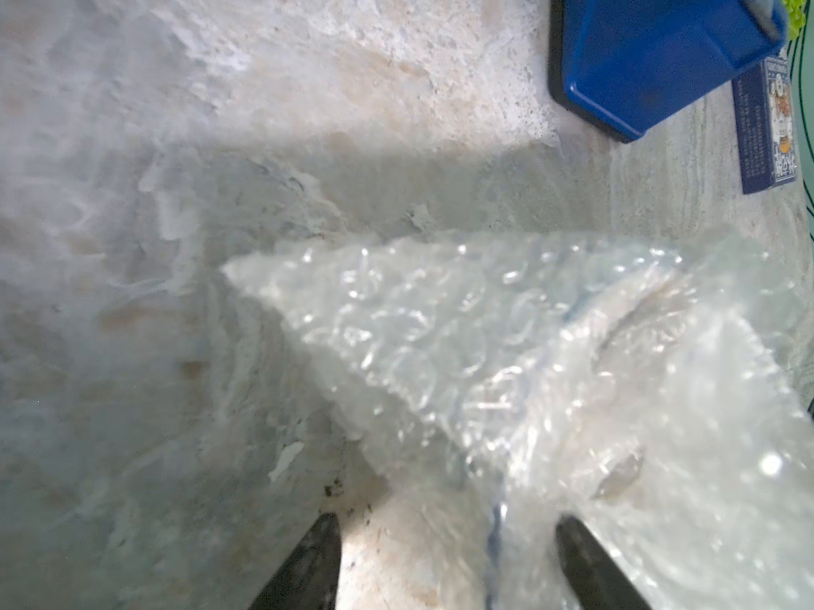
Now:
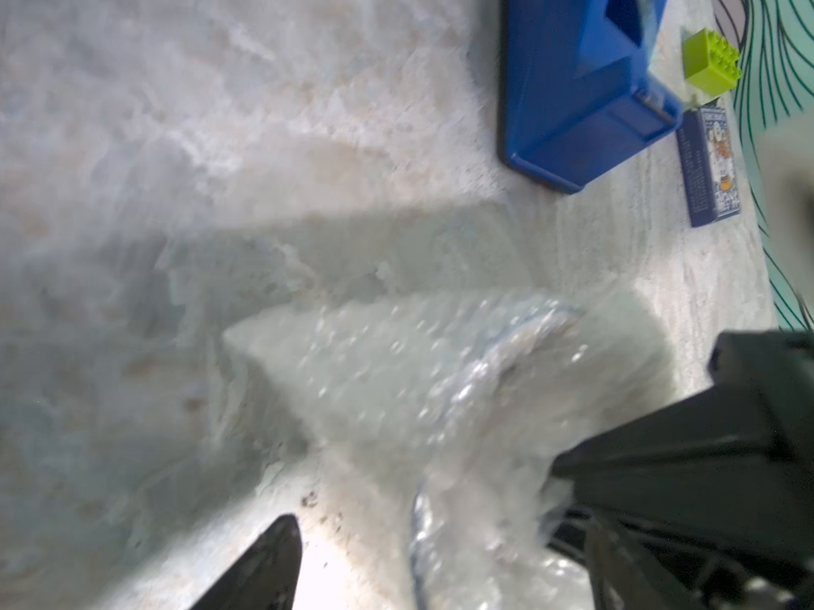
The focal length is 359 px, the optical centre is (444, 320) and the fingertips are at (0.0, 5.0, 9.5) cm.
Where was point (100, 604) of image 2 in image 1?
out of view
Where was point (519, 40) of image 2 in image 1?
out of view
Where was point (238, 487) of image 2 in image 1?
[249, 472]
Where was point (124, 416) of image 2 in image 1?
[101, 380]
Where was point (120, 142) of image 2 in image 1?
[89, 14]
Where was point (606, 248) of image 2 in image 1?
[659, 210]
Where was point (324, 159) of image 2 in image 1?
[352, 70]
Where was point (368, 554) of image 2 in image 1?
[401, 552]
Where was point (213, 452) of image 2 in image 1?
[217, 428]
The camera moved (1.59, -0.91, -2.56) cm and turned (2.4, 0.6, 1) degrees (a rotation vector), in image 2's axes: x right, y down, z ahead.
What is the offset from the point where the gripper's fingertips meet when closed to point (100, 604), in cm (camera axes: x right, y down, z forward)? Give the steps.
In image 1: out of view, so can't triangulate
Depth by eye ≈ 10.0 cm
Right of the camera ≈ -9.6 cm
Down from the camera ≈ 7.4 cm
From the fingertips = (right, down, depth) − fingertips = (-9.6, 7.4, 10.0) − (0.0, 5.0, 9.5) = (-9.6, 2.4, 0.5) cm
Between the fingers? no
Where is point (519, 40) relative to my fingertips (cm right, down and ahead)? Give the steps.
In image 1: out of view, so can't triangulate
Depth by eye ≈ 18.5 cm
Right of the camera ≈ 3.9 cm
Down from the camera ≈ -13.6 cm
From the fingertips = (right, down, depth) − fingertips = (3.9, -13.6, 18.5) − (0.0, 5.0, 9.5) = (3.9, -18.6, 9.0) cm
Between the fingers? no
